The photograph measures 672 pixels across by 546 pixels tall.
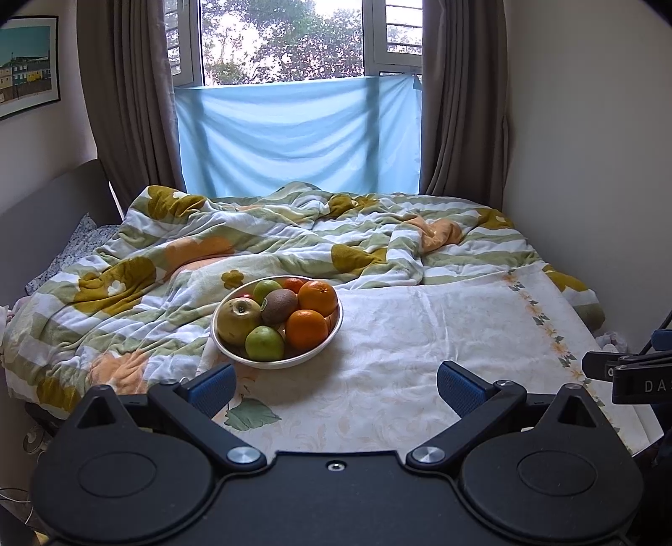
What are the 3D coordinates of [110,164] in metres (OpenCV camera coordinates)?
(-1.167, -0.667, 1.206)

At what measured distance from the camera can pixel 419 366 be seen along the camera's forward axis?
403 millimetres

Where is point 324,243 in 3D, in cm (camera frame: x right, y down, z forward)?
(-3.5, -15.5, 95.5)

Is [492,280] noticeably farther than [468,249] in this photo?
No

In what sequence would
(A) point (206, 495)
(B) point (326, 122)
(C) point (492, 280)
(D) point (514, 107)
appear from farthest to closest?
(B) point (326, 122)
(D) point (514, 107)
(C) point (492, 280)
(A) point (206, 495)

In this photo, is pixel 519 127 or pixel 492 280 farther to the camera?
pixel 519 127

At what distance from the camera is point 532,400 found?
8.5 centimetres

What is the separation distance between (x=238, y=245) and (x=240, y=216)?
0.10 m

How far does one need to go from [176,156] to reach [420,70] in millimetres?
1308

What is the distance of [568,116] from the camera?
769mm

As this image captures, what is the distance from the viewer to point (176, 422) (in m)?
0.07

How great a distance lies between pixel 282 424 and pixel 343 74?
158.8 cm

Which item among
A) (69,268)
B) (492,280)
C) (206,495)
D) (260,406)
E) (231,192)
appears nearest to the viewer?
(206,495)

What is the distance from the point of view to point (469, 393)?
10.6 centimetres

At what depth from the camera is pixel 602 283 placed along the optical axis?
2.519 feet

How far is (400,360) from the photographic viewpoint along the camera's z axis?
0.41 m

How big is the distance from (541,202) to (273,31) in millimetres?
1495

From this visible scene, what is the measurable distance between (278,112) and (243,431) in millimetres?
1503

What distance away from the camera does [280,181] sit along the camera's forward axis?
1.58 m

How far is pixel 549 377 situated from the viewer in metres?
0.36

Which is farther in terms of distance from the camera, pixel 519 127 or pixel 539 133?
pixel 519 127

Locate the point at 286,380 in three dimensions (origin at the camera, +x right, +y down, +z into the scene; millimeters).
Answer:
(-64, 112, 391)

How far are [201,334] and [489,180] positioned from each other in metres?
1.49
